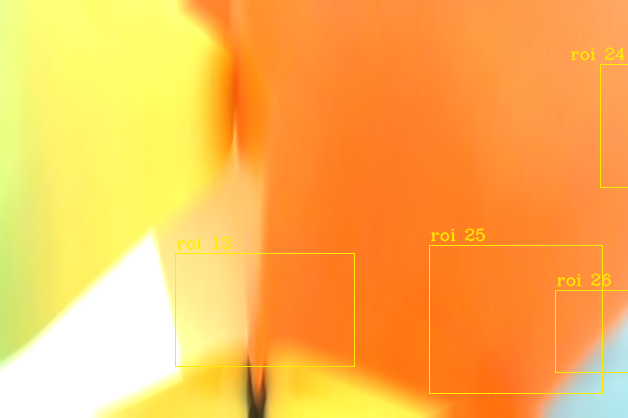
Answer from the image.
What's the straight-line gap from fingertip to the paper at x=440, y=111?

About 2.1 inches.

